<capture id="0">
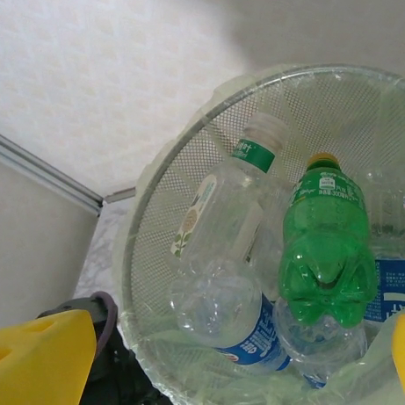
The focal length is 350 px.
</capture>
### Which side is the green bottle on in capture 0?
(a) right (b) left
(a) right

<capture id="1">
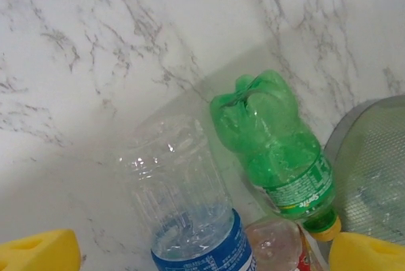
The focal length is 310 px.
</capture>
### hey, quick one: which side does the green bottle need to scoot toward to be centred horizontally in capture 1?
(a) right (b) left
(b) left

